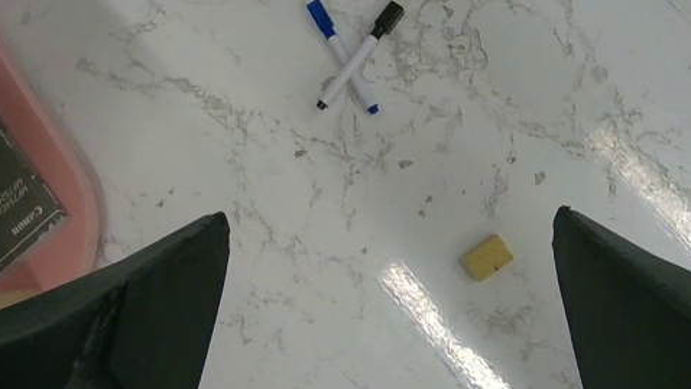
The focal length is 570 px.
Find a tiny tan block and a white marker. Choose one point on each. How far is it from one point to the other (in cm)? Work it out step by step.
Tiny tan block: at (490, 258), depth ≈ 42.3 cm
White marker: at (391, 16), depth ≈ 45.1 cm
Gap across the image ≈ 20.1 cm
Depth gap = 45.1 − 42.3 = 2.8 cm
Straight-line distance = √(gap across the image² + depth gap²) = √(20.1² + 2.8²) = 20.3 cm
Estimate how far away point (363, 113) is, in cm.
45.7
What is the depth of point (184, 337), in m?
0.118
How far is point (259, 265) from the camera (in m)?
0.453
